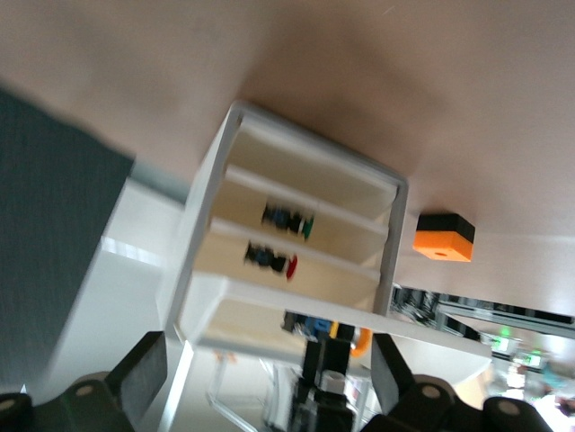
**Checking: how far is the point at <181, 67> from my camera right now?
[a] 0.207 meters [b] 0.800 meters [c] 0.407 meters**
c

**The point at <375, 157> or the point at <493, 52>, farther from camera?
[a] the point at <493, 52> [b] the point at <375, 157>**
b

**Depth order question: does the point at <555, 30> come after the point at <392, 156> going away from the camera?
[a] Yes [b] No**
b

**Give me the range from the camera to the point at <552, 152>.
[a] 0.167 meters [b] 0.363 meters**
b

